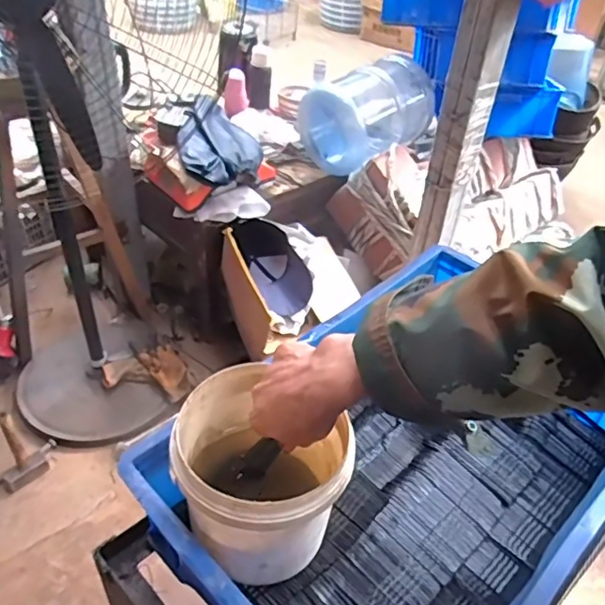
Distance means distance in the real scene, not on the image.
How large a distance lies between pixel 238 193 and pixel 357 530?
121.3cm

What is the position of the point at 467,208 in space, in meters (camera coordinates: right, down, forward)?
(0.520, -0.295, 1.787)

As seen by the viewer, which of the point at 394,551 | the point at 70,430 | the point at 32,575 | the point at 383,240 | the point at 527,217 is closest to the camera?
the point at 394,551

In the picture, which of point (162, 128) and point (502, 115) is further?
point (502, 115)

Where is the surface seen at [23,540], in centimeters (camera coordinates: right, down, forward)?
(-64.0, 54.7, 129.7)

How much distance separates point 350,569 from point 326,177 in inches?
54.65

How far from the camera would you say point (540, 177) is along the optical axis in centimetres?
200.8

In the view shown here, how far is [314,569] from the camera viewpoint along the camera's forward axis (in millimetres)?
564

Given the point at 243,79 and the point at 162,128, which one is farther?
the point at 243,79

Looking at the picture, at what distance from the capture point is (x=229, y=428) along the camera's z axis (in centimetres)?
58.5

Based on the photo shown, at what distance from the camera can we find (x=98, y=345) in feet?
5.48

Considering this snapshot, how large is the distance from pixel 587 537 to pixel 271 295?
46.19 inches

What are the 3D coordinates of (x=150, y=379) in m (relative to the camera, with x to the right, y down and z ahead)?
(-0.429, 0.217, 1.599)

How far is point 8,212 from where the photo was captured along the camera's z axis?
156.0cm

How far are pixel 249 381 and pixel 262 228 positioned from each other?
107.1 cm

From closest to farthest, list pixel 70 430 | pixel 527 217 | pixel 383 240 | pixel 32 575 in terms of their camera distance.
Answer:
pixel 32 575 < pixel 70 430 < pixel 383 240 < pixel 527 217

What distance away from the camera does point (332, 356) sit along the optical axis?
0.43 metres

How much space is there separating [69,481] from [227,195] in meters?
0.87

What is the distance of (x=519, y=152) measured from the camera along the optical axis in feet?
6.86

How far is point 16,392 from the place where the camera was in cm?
160.4

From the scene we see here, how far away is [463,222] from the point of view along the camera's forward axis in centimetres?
174.1

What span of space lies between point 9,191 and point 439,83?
52.34 inches

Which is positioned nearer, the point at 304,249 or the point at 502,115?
the point at 304,249
